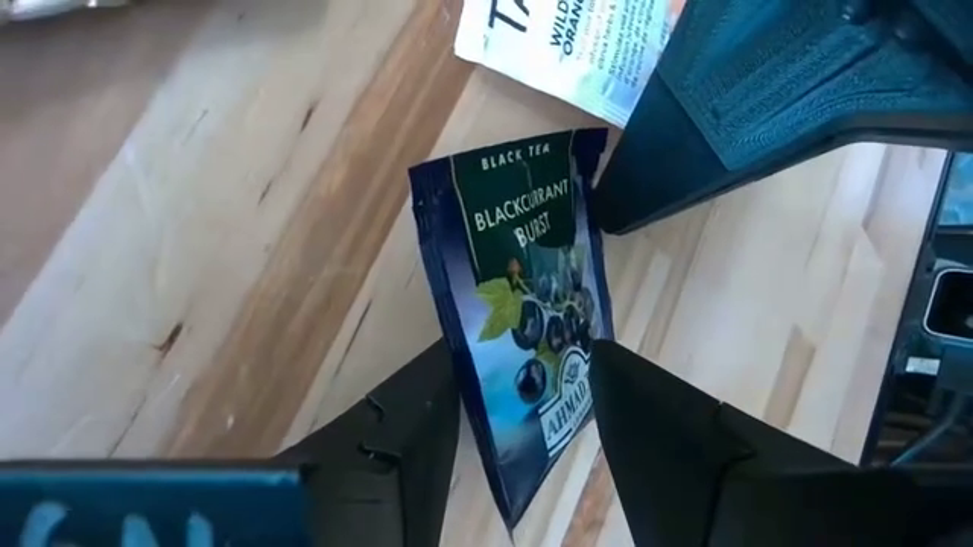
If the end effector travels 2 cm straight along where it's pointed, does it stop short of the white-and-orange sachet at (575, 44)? yes
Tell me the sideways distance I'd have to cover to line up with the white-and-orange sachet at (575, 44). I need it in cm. right: 1.0 cm
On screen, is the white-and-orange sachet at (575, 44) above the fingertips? yes
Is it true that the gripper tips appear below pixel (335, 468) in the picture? no
